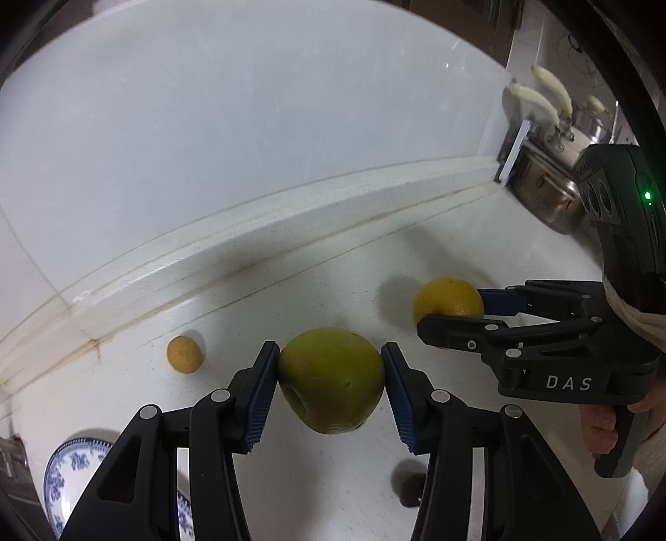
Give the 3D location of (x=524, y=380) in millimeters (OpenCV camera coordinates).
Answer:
(77, 39, 74)

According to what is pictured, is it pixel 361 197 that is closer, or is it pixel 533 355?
pixel 533 355

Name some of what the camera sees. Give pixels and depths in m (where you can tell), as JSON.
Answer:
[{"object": "blue-and-white patterned plate", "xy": [56, 470]}, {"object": "stained back ledge", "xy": [249, 249], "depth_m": 0.221}, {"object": "white speckled table", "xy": [291, 300], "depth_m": 0.219}]

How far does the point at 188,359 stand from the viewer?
158 millimetres

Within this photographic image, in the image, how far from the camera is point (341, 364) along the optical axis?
91mm

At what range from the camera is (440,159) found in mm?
312

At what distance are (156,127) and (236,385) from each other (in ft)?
0.518

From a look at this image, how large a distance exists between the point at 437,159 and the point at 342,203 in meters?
0.179

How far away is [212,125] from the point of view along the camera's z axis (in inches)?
5.37

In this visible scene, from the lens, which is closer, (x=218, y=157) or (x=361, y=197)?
(x=218, y=157)

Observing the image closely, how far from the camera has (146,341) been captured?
0.177 meters

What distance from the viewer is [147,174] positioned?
0.131m

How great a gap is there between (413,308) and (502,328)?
0.067 meters

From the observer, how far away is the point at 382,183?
0.269m

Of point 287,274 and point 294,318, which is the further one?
point 287,274

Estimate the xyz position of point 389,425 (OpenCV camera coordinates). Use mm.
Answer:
(42, 102, 158)

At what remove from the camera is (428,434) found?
0.202 feet

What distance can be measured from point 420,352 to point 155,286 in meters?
0.230
